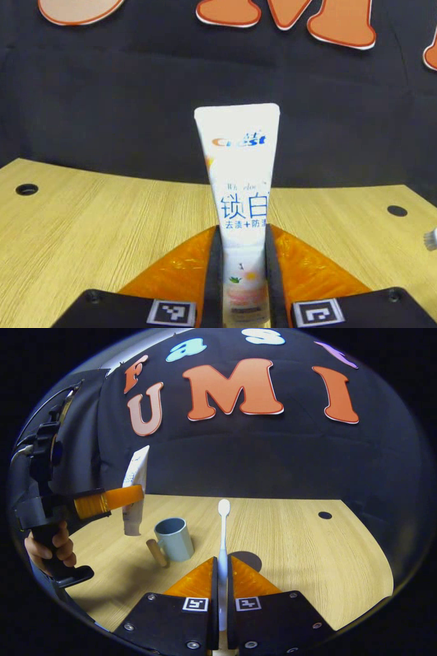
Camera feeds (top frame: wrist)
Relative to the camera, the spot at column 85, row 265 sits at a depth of 0.35 m.
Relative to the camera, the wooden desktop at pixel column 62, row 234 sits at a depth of 0.40 m.
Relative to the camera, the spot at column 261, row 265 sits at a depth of 0.13 m.
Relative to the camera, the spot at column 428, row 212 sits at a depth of 0.53 m.
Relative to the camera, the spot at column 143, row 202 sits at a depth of 0.55 m.
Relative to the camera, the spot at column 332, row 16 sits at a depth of 0.42 m.
